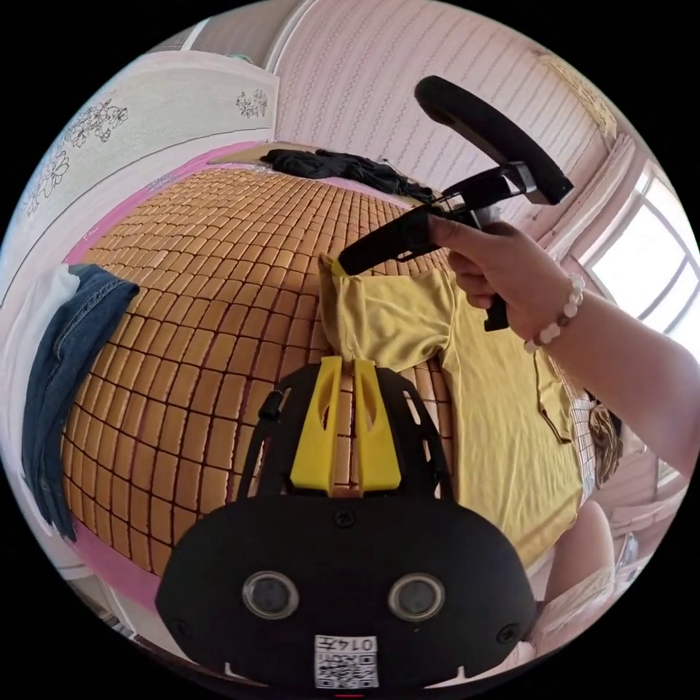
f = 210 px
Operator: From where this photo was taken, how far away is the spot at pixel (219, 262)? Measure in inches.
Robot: 9.3 in
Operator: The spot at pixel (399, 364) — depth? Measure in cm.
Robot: 23.4 cm
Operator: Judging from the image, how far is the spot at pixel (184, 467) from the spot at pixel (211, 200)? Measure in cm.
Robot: 52.6 cm
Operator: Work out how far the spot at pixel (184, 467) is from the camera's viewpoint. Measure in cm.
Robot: 12.3 cm
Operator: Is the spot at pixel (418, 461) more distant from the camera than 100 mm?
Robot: No
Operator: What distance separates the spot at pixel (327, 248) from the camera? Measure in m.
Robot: 0.325 m
